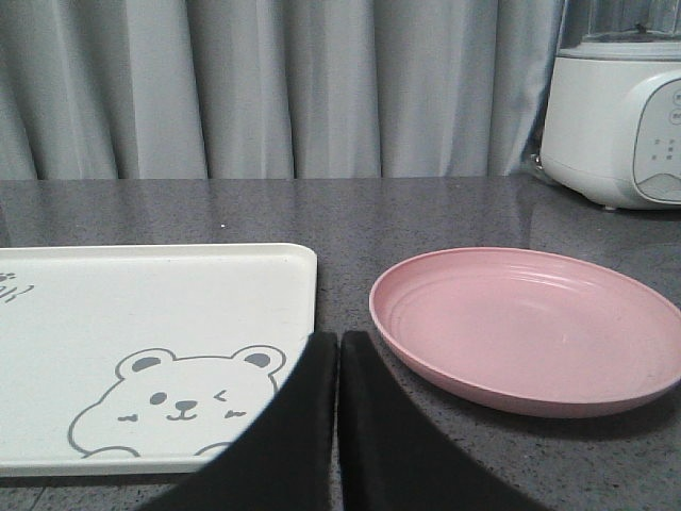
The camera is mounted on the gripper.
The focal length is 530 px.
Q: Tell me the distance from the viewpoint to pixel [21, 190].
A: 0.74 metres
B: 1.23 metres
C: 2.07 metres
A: A
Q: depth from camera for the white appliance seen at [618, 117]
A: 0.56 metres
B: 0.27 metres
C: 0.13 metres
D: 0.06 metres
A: A
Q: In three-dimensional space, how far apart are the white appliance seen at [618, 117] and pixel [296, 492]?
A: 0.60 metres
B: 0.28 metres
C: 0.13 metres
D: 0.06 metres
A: A
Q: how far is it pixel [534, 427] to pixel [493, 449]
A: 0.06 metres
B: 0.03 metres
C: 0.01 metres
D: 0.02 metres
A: B
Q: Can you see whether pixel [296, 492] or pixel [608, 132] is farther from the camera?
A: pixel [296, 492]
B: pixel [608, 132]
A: B
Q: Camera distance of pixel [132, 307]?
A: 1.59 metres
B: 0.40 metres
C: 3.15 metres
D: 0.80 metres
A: B
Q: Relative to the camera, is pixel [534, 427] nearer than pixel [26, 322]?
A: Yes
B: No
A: A
